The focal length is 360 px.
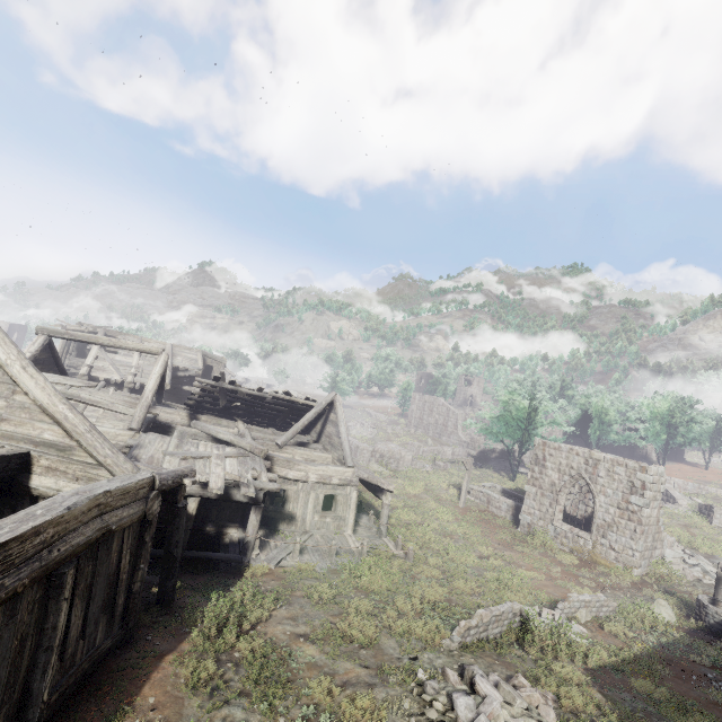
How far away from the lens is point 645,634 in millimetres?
11359

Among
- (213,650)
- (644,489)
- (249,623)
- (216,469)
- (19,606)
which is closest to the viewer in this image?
(19,606)

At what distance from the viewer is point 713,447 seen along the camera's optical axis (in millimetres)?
46875

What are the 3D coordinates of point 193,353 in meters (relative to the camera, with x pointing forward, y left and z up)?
(30.88, 14.33, 0.63)

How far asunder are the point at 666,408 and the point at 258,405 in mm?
47209

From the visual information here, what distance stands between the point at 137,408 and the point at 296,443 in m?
8.38

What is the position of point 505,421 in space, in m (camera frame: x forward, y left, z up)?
(36.03, -14.47, -6.02)

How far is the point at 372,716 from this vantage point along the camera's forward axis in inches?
249

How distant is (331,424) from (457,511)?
36.8ft

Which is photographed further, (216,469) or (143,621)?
(216,469)

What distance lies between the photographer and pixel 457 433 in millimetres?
50938

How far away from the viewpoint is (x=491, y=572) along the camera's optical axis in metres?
15.3

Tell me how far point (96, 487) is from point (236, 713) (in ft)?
14.8

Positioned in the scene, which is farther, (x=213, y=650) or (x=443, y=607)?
(x=443, y=607)

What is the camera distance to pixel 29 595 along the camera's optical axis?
460 cm

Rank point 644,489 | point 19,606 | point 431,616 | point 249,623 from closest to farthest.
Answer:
point 19,606 < point 249,623 < point 431,616 < point 644,489

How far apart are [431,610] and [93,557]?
9.67 metres

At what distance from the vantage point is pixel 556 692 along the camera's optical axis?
740 cm

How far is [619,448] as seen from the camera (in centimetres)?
5034

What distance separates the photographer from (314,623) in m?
9.57

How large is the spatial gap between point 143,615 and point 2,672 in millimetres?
4559

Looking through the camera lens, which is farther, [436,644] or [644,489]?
[644,489]

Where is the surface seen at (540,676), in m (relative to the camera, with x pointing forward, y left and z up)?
(8.11, -4.04, -7.08)
